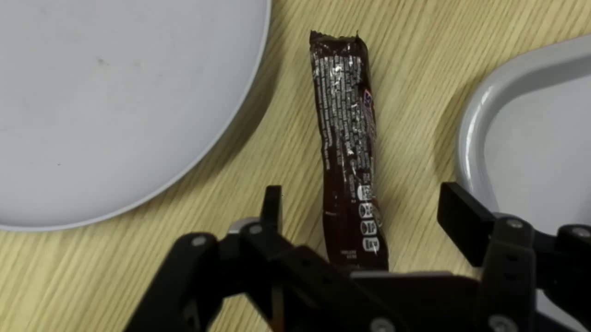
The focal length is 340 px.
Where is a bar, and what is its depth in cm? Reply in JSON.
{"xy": [349, 150], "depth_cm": 16.9}
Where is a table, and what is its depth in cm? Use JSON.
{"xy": [410, 115], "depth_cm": 19.9}
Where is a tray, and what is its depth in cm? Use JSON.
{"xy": [540, 152], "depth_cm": 19.7}
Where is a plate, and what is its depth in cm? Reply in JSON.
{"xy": [124, 101], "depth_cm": 20.1}
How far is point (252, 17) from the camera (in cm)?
19.7
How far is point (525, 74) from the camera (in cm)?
18.6
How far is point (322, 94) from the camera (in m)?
0.17
